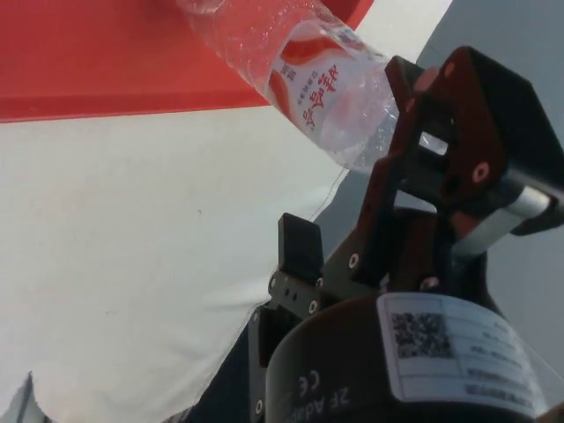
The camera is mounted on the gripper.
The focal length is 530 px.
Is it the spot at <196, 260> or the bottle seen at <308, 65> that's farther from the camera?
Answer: the spot at <196, 260>
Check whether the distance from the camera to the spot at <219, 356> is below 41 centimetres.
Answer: nope
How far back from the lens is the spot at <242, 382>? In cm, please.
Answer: 110.4 centimetres
